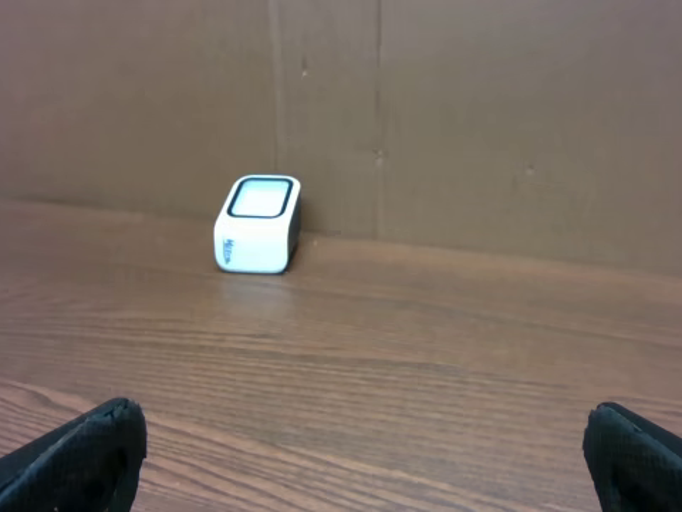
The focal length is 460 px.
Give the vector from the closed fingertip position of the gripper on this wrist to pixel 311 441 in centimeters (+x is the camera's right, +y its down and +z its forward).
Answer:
(-2.6, 9.9, 23.8)

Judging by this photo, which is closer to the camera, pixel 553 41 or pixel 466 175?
pixel 553 41

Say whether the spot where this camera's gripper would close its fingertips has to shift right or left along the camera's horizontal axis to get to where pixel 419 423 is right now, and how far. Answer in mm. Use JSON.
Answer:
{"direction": "right", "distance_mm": 55}

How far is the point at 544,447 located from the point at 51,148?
0.846 meters

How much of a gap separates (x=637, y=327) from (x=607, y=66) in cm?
28.5

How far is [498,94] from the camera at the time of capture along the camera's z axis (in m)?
0.535

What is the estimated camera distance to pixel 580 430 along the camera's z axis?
332 millimetres

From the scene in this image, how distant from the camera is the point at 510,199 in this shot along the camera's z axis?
1.906ft

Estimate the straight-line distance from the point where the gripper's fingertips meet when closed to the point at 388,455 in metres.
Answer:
0.248

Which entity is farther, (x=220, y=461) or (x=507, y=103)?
(x=507, y=103)

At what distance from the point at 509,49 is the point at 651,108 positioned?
0.561 ft

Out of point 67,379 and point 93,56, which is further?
point 93,56

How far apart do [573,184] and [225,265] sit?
1.432 ft

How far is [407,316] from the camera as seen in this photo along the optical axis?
0.479 metres

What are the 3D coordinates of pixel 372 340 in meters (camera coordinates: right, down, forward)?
(0.032, 0.081, 0.441)

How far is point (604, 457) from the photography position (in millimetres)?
85

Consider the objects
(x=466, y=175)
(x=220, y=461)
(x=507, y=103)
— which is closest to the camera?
(x=220, y=461)

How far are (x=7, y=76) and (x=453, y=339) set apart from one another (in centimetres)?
80.2

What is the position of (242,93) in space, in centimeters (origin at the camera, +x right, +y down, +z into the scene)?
(-13.4, -22.4, 64.1)

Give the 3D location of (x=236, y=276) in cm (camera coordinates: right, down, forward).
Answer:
(-12.5, 2.5, 56.6)

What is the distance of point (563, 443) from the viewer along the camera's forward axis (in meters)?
0.322

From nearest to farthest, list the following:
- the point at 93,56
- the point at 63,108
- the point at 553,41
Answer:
the point at 553,41, the point at 93,56, the point at 63,108

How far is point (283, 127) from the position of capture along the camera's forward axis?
0.642 meters

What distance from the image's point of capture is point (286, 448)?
0.327 metres

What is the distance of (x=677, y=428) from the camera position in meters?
0.329

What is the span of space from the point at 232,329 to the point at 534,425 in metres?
0.288

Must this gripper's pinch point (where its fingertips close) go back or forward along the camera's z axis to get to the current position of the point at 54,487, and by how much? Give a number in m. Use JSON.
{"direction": "back", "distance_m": 0.023}
